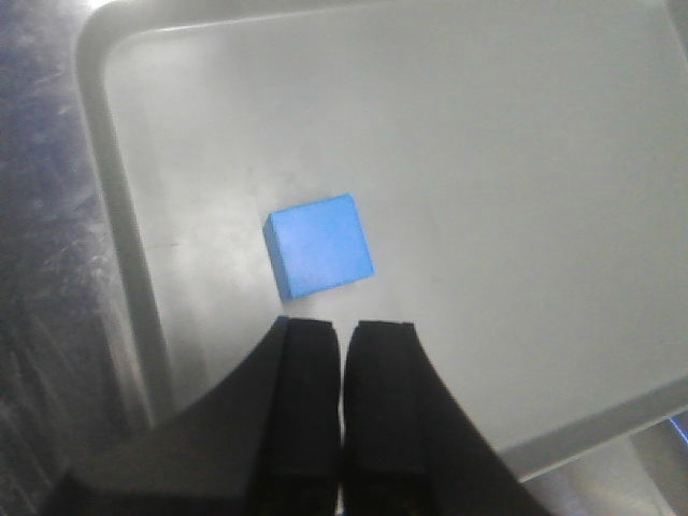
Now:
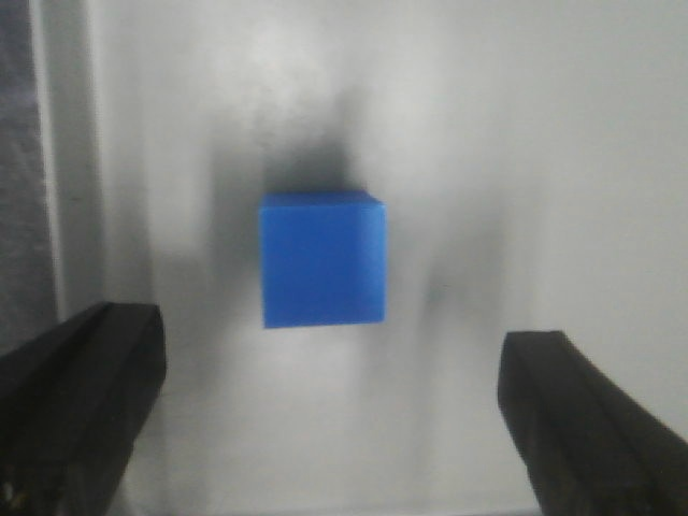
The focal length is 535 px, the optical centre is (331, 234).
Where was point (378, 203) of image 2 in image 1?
[347, 195]
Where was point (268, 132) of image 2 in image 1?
[256, 185]
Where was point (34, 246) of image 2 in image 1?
[94, 310]
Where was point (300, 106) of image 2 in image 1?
[274, 164]
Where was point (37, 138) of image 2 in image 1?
[87, 227]
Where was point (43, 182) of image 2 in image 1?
[95, 259]
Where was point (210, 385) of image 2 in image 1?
hidden
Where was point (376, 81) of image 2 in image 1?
[320, 139]
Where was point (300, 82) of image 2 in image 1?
[270, 149]
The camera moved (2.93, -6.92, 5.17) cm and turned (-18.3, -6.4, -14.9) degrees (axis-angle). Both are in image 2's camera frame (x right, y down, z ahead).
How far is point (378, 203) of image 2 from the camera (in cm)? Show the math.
Same point in image 1: (347, 195)
Lens distortion: small
Corrected for the turn = (347, 195) rotated by (18.3, 6.4, 14.9) degrees = (445, 28)
Parallax in y = 28 − 203 = -175 px
Pixels from centre = 28 − 234 = -206 px
Depth = (focal length × move down − pixels from centre × move ahead) / parallax = (535 × (-6.92) − (-206) × 5.17) / (-175) = (-3702.2 − (-1065.02)) / (-175) = -2637.18 / (-175) = 15.1 cm
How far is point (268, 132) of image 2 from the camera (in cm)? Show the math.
Same point in image 1: (256, 185)
Lens distortion: small
Corrected for the turn = (256, 185) rotated by (18.3, 6.4, 14.9) degrees = (352, -8)
Parallax in y = -8 − 132 = -140 px
Pixels from centre = -8 − 234 = -242 px
Depth = (focal length × move down − pixels from centre × move ahead) / parallax = (535 × (-6.92) − (-242) × 5.17) / (-140) = (-3702.2 − (-1251.14)) / (-140) = -2451.06 / (-140) = 17.5 cm
